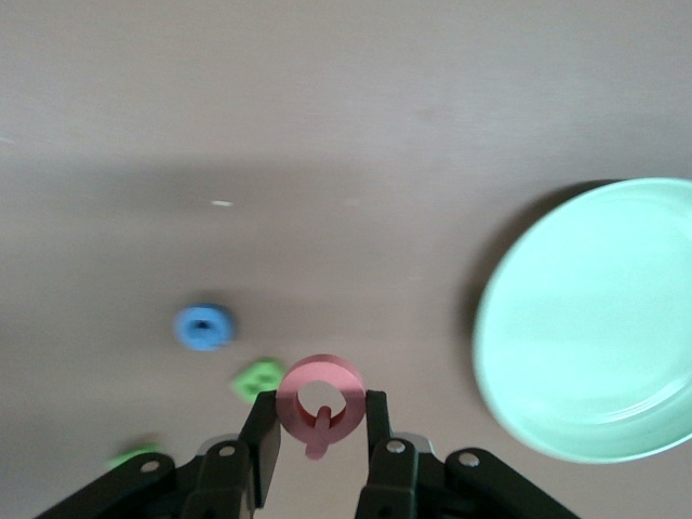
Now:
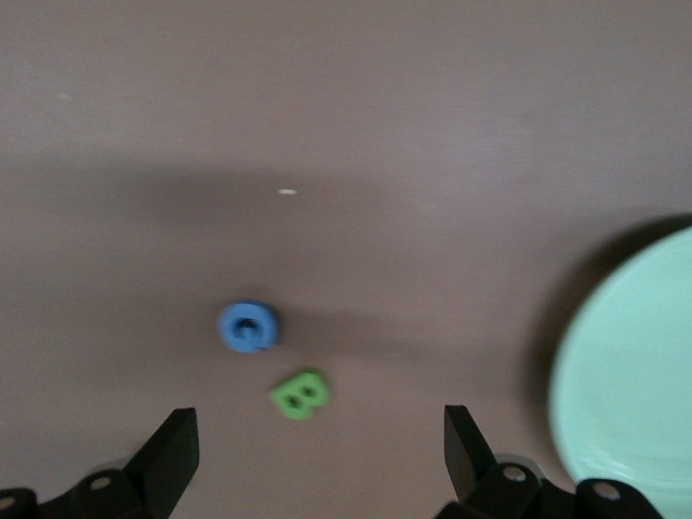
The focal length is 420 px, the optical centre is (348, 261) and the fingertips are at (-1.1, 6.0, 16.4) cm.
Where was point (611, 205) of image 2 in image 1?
[514, 182]
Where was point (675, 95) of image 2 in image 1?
[556, 81]
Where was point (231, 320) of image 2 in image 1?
[187, 323]
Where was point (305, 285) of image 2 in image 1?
[251, 285]
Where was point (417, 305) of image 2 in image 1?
[353, 289]
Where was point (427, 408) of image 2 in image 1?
[373, 375]
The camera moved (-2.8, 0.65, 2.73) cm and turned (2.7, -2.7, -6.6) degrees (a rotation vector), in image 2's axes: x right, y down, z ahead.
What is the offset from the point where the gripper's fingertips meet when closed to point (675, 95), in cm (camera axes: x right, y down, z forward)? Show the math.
In image 1: (556, 81)
Lens distortion: small
Corrected for the turn = (556, 81) rotated by (-2.7, 2.7, 6.6) degrees = (596, 126)
Disparity in x = 596 − 675 = -79 px
Pixels from centre = 596 − 348 = 248 px
Depth = (focal length × move right − pixels from centre × move ahead) ÷ disparity = (420 × (-2.8) − 248 × 2.73) ÷ (-79) = (-1176 − 677.04) ÷ (-79) = -1853.04 ÷ (-79) = 23.5 cm
Right of the camera ≈ 18.5 cm
Down from the camera ≈ -9.4 cm
Offset = (right, down, depth) − fingertips = (18.5, -9.4, 23.5) − (-1.1, 6.0, 16.4) = (19.6, -15.4, 7.1) cm
Between the fingers? no
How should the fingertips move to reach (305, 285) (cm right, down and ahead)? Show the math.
In image 1: (251, 285)
Lens distortion: small
Corrected for the turn = (251, 285) rotated by (-2.7, 2.7, 6.6) degrees = (268, 294)
Disparity in x = 268 − 305 = -37 px
Pixels from centre = 268 − 348 = -80 px
Depth = (focal length × move right − pixels from centre × move ahead) ÷ disparity = (420 × (-2.8) − (-80) × 2.73) ÷ (-37) = (-1176 − (-218.4)) ÷ (-37) = -957.6 ÷ (-37) = 25.9 cm
Right of the camera = (x − centre x) × depth ÷ focal length = (305 − 348) × 25.9 ÷ 420 = -2.7 cm
Down from the camera = (y − centre y) × depth ÷ focal length = (285 − 261) × 25.9 ÷ 420 = 1.5 cm
Offset = (right, down, depth) − fingertips = (-2.7, 1.5, 25.9) − (-1.1, 6.0, 16.4) = (-1.6, -4.5, 9.5) cm
Between the fingers? no
